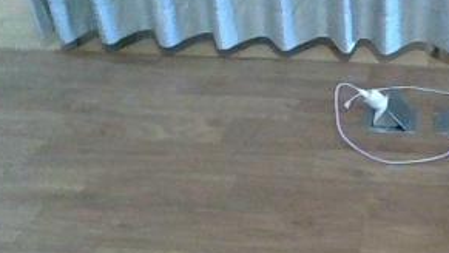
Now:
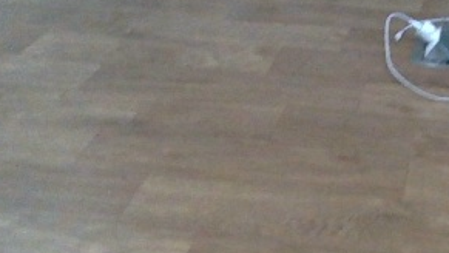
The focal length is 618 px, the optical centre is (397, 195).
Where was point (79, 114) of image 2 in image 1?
[24, 189]
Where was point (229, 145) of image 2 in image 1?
[181, 214]
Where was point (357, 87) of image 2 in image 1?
[309, 153]
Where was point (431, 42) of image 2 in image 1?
[379, 109]
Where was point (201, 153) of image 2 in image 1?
[153, 223]
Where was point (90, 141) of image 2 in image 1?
[36, 215]
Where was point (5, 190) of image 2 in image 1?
out of view
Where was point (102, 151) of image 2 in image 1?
[49, 226]
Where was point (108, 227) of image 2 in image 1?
out of view
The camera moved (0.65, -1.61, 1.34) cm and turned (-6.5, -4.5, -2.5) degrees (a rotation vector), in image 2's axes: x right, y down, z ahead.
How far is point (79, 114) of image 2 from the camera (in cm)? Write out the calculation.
Match in image 1: (24, 189)
Lens distortion: small
Without the rotation = (24, 189) rotated by (6.5, 4.5, 2.5) degrees = (87, 106)
Shift in x = 87 - 79 = 8 px, too small to triangulate
Estimated depth ≈ 108.9 cm
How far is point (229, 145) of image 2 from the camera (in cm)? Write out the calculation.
Match in image 1: (181, 214)
Lens distortion: small
Without the rotation = (181, 214) rotated by (6.5, 4.5, 2.5) degrees = (234, 136)
Shift in y = 136 - 145 = -9 px, too small to triangulate
Estimated depth ≈ 103.5 cm
